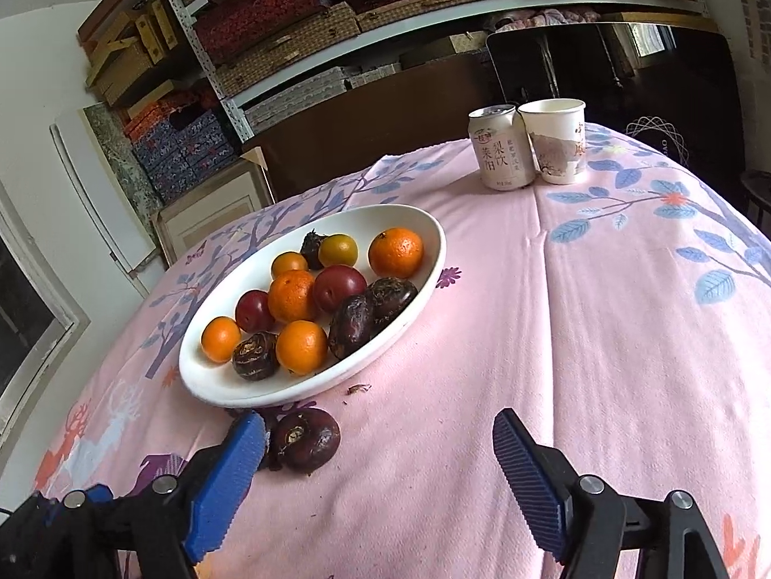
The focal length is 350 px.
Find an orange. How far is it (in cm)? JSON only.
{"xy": [395, 253], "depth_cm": 26.2}
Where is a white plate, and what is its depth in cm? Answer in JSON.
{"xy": [215, 384], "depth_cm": 25.2}
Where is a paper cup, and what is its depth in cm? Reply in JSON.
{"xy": [555, 122], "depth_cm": 26.5}
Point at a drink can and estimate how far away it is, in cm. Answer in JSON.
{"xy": [499, 135], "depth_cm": 30.7}
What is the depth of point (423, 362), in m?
0.222
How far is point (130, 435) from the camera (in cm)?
28.4
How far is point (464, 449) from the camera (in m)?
0.165
